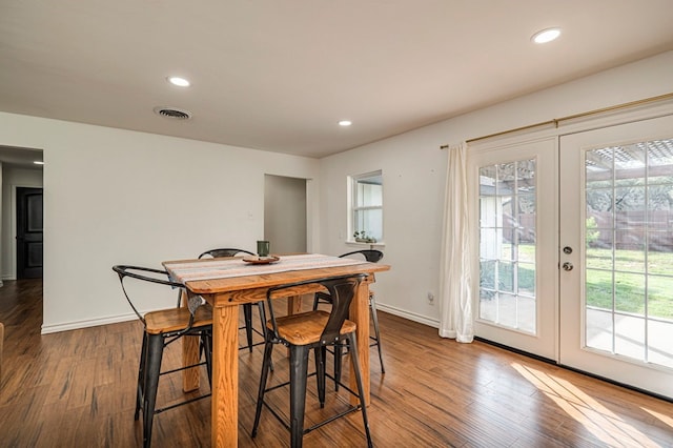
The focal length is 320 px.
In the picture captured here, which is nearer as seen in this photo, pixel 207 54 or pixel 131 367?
pixel 207 54

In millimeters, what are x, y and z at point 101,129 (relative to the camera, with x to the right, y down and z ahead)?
(-2854, -1143, 3836)

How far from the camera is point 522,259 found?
298 centimetres

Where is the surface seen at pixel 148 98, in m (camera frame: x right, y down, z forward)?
(-1.76, -1.18, 2.96)

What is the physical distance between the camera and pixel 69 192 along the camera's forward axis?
12.0 ft

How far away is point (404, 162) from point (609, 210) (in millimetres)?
2199

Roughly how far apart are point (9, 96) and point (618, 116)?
17.1ft

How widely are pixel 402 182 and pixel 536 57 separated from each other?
6.84ft

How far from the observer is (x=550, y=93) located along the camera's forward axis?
275 centimetres

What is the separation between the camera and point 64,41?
2045mm

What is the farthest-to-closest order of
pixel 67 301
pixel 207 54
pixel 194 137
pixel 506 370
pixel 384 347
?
pixel 194 137, pixel 67 301, pixel 384 347, pixel 506 370, pixel 207 54

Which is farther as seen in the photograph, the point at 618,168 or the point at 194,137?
the point at 194,137

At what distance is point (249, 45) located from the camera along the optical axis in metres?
2.11

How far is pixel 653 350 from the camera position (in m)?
2.24

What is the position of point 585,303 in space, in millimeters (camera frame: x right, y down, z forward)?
(2022, 645, 2568)

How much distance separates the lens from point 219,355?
1.57m

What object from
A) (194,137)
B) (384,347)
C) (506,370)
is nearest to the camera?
(506,370)

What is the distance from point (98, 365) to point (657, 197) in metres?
4.57

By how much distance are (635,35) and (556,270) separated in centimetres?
176

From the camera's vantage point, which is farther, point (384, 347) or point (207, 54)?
point (384, 347)

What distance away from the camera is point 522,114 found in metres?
2.95

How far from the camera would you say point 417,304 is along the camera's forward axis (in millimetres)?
3918

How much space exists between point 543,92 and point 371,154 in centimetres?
229
